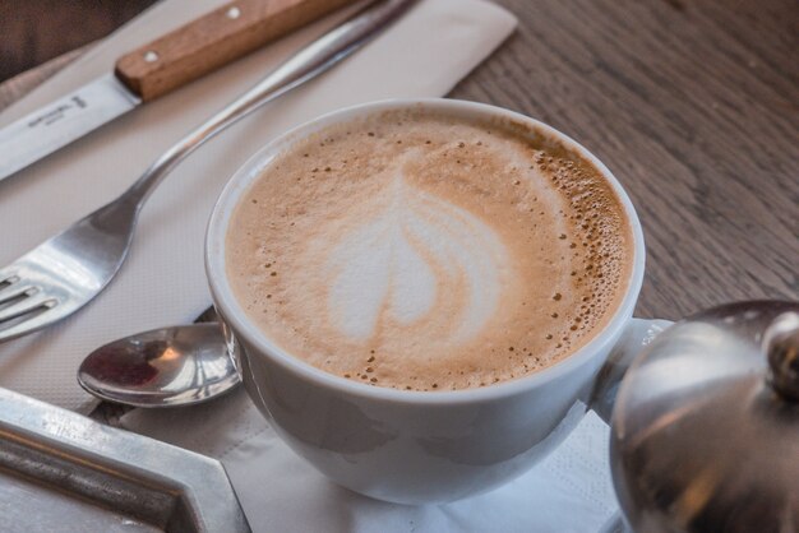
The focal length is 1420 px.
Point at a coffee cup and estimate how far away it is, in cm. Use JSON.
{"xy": [420, 417], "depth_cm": 30.2}
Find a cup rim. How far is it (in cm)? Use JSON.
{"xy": [392, 393], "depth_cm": 30.0}
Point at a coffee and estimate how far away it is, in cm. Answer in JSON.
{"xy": [429, 249], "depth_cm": 34.4}
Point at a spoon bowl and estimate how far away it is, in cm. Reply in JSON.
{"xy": [161, 367], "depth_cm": 37.2}
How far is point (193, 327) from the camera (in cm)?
38.2
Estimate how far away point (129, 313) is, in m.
0.39
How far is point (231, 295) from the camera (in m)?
0.33
